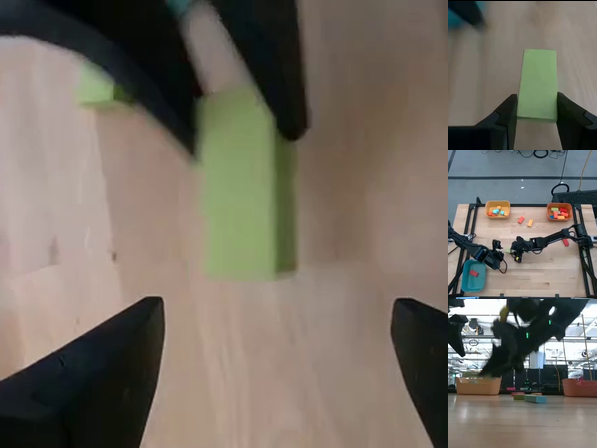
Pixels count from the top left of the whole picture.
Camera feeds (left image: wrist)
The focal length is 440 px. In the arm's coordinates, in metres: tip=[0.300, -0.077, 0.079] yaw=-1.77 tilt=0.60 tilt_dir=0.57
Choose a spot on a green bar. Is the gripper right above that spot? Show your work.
Green bar: at (245, 185)
Where the gripper would land: (351, 304)
Gap right in the picture ≈ -0.024 m
Gap up in the picture ≈ 0.043 m
Picture right, in the arm's axes = (cos(yaw), sin(yaw)) = (cos(-1.77), sin(-1.77)) = (-0.198, -0.980)
Picture up, in the arm's axes = (-sin(yaw), cos(yaw)) = (0.980, -0.198)
Move = gap right * picture right + gap up * picture up = -0.024 * (-0.198, -0.980) + 0.043 * (0.980, -0.198) = (0.047, 0.015) m
New position = tip + move = (0.300, -0.077) + (0.047, 0.015) = (0.347, -0.062) m
Length of the move = sqrt(0.047^2 + 0.015^2) = 0.049 m
Lined up (within 0.02 m)? 0.049 >= 0.02, so no
